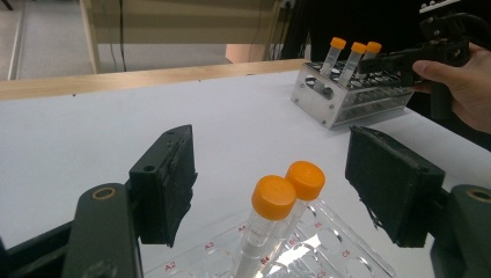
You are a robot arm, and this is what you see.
Tell me the width of the orange cap at (x=273, y=195) in the real world. Tell me briefly.
Answer: Side to side, the width of the orange cap at (x=273, y=195) is about 20 millimeters.
